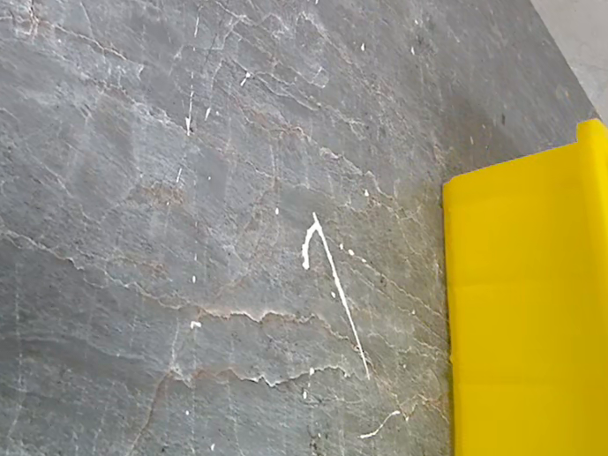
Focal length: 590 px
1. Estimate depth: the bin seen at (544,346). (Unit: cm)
Around 31.1 centimetres.
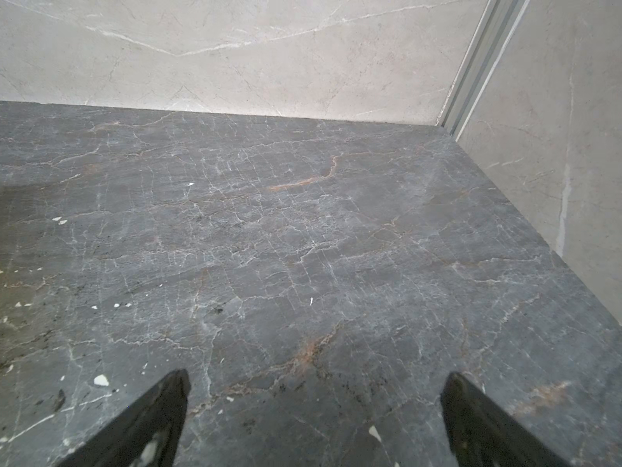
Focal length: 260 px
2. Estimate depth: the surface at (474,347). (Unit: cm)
Around 18.7 centimetres.
